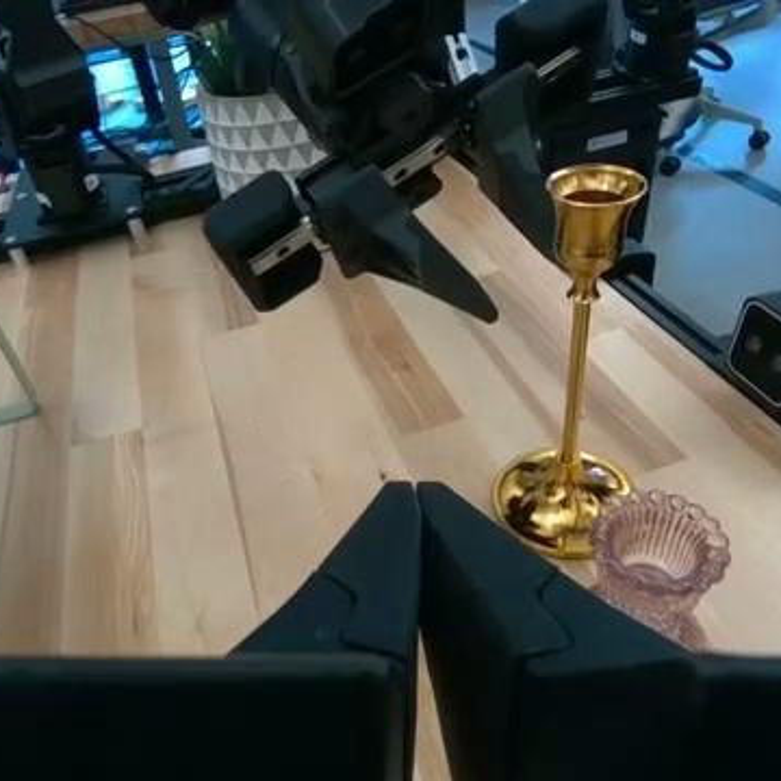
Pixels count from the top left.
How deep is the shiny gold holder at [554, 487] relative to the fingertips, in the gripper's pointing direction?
197 millimeters ahead.
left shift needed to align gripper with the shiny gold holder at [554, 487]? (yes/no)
no
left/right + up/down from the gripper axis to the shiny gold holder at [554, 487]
Move 82 millimeters to the right and 95 millimeters down.
